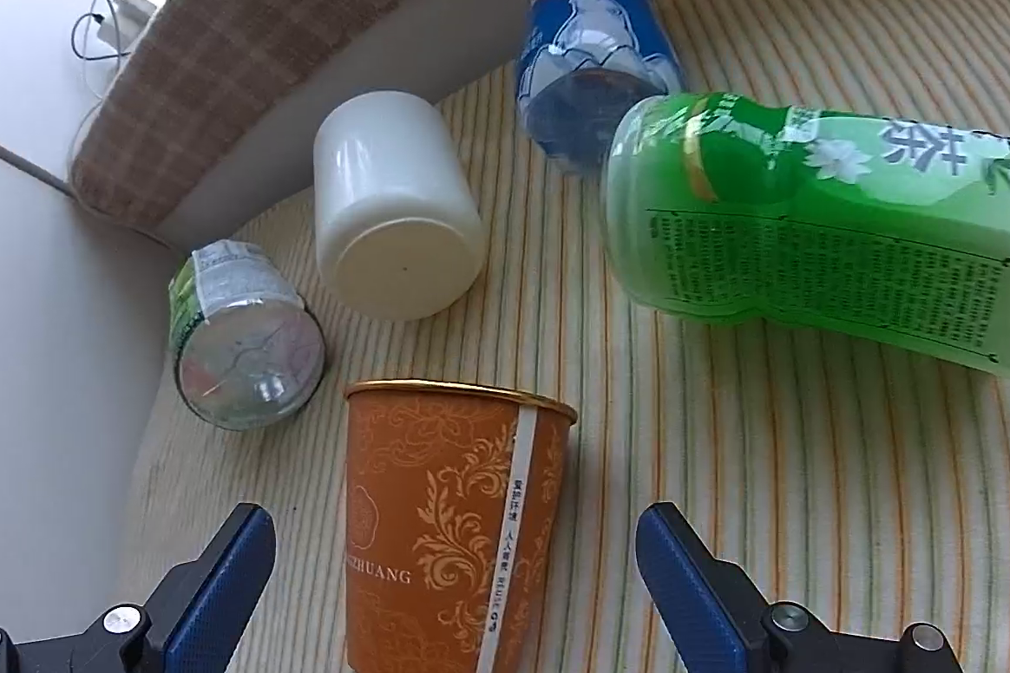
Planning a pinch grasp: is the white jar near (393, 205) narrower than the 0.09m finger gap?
Yes
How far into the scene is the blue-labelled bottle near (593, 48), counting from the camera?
14.7cm
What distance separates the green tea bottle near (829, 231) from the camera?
8.8cm
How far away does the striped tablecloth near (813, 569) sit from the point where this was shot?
10.8cm
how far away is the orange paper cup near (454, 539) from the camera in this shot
12.1cm
